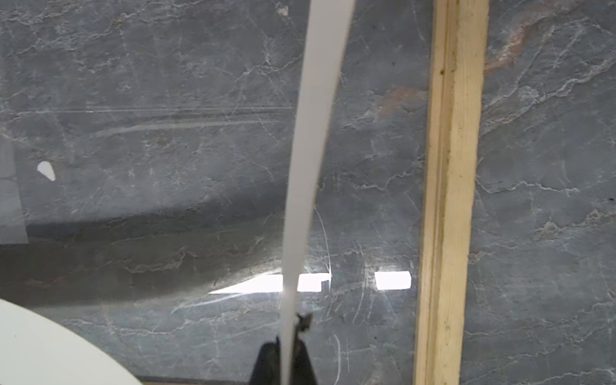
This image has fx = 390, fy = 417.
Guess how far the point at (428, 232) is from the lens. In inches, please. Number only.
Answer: 8.9
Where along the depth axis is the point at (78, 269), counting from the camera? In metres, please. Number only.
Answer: 0.239
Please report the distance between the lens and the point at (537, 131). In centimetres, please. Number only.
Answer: 21.5
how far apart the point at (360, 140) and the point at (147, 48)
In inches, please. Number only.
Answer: 4.9
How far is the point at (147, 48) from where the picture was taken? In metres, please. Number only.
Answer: 0.203
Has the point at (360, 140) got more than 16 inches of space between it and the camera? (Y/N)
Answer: N
